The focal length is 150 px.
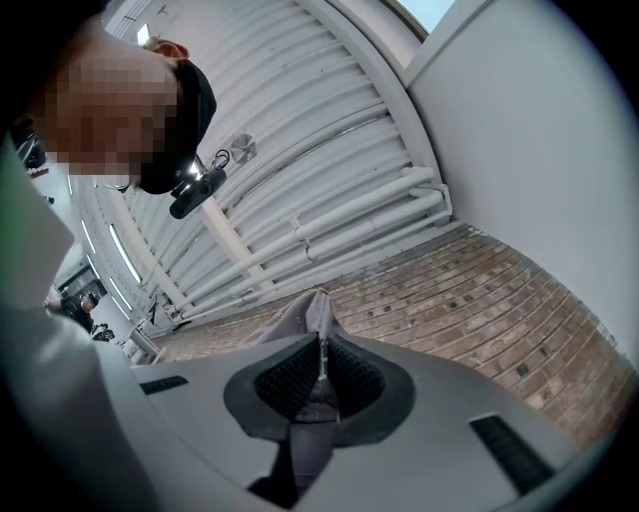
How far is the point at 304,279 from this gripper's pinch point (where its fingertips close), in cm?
116.0

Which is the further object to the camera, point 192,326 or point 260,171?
point 192,326

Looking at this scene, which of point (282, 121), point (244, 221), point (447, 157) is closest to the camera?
point (447, 157)

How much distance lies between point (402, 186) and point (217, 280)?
1744mm

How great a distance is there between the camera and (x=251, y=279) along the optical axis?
1.253 meters

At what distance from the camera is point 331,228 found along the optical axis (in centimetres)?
132.9

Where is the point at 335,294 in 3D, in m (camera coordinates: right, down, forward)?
(0.100, 0.252, 1.009)

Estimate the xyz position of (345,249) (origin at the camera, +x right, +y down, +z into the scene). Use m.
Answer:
(0.184, -0.062, 1.112)

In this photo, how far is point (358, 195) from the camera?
1243 millimetres

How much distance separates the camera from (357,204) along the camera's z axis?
0.881 metres

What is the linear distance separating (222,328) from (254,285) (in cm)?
72.2

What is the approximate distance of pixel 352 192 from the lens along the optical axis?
4.047 ft

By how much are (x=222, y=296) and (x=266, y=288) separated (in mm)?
576

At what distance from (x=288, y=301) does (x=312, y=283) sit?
0.851ft

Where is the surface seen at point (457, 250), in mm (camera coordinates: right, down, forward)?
(832, -44, 730)

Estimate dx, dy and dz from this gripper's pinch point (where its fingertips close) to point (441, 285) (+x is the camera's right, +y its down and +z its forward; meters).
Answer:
(0.603, 0.084, 0.515)

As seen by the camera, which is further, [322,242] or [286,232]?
[286,232]

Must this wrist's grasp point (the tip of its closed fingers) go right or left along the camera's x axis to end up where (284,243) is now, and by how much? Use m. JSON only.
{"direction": "left", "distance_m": 0.260}

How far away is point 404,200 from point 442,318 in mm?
1043

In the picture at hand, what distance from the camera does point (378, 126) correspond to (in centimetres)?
95.6

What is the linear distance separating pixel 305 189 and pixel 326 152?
0.365m

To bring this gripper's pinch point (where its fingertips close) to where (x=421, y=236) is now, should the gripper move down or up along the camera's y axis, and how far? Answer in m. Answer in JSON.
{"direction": "up", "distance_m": 0.215}

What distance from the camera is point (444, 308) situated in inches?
20.48

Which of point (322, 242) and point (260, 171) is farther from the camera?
point (260, 171)

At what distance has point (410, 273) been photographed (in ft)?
2.661

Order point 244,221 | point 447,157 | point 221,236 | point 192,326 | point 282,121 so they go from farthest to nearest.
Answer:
point 192,326
point 244,221
point 221,236
point 282,121
point 447,157

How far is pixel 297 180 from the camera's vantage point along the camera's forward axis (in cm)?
121.3
